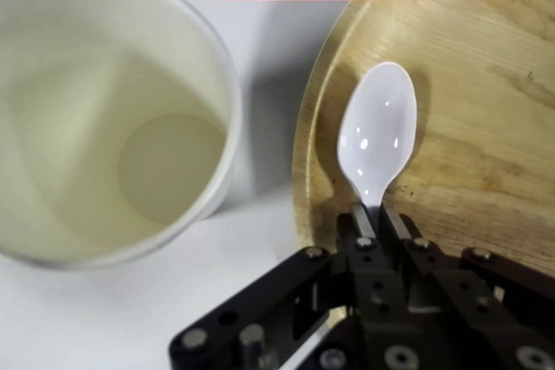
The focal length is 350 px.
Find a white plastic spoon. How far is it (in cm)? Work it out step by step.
Location: (378, 120)
Edge pixels: (355, 192), (402, 67)
Span in the image = √((402 - 355)² + (192 - 67)²) = 134 px
True span ≈ 6.0 cm
Depth = focal length · true span / span in the image = 350 · 6.0 / 134 = 15.7 cm
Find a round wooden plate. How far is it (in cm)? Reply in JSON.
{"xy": [518, 170], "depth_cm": 17.1}
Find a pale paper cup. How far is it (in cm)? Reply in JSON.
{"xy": [165, 170], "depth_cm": 16.8}
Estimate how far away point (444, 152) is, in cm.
17.4
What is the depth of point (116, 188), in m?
0.162
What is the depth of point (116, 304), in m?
0.159
